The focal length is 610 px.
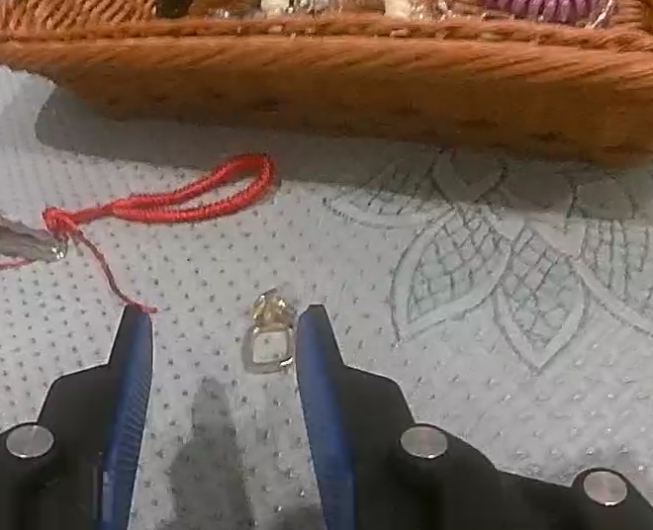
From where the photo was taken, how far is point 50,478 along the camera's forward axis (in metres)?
0.072

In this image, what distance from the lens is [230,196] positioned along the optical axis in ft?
0.655

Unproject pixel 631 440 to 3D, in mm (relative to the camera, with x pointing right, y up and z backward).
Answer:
(74, -44, -130)

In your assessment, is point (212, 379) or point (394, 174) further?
point (394, 174)

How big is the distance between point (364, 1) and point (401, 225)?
0.086 metres

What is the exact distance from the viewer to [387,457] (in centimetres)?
8.5

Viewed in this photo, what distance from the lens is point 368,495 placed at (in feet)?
0.260

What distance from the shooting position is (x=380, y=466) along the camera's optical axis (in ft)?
0.275

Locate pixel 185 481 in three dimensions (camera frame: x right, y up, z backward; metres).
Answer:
(-0.034, -0.056, -0.147)

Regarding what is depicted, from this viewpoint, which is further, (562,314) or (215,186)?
(215,186)

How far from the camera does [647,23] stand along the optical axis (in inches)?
7.64

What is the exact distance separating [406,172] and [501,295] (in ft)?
0.181

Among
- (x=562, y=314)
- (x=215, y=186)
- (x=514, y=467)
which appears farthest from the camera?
(x=215, y=186)

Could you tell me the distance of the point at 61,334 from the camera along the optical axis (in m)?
0.184

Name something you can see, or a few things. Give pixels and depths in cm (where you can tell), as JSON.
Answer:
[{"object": "small metal clasp", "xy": [272, 335], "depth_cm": 16.9}, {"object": "wicker basket", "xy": [389, 88]}, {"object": "red cord", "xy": [201, 202]}]

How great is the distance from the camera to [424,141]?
0.197 m

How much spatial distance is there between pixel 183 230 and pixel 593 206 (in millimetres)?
132

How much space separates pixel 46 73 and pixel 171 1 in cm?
6.1
